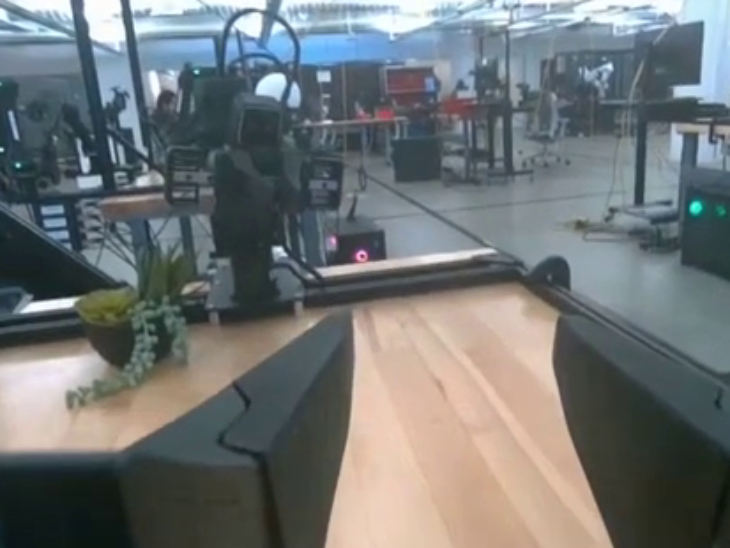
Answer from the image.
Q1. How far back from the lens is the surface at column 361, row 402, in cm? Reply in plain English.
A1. In this image, the depth of the surface at column 361, row 402 is roughly 52.1 cm.

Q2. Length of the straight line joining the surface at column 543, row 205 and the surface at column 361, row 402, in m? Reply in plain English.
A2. A straight line from the surface at column 543, row 205 to the surface at column 361, row 402 would be 4.304 m long.

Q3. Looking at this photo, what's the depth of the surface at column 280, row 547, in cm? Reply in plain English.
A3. The surface at column 280, row 547 lies at roughly 7.0 cm from the camera.

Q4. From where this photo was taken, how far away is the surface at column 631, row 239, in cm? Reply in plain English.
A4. The surface at column 631, row 239 is at a depth of 383.2 cm.

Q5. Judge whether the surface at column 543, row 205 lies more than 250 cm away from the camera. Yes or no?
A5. Yes.

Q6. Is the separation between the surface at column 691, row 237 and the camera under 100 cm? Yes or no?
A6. No.

